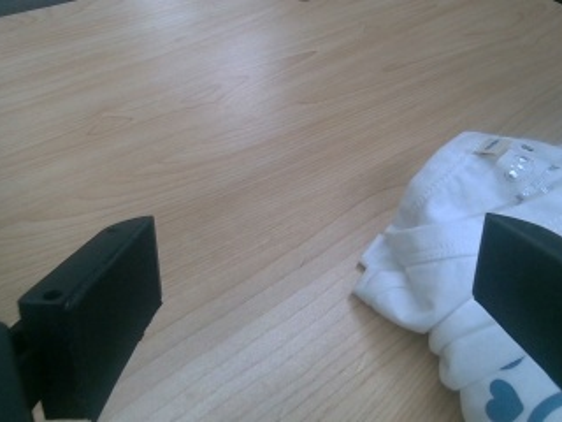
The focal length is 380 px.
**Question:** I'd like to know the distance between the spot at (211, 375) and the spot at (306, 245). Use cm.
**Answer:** 8.7 cm

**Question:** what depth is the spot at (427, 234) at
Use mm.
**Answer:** 178 mm

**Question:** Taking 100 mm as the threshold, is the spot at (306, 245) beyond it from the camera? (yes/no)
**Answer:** Yes

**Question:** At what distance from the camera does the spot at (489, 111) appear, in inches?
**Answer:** 12.2 in

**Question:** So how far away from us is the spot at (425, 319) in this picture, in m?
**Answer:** 0.166 m

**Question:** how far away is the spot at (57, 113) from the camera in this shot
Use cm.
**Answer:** 27.2 cm

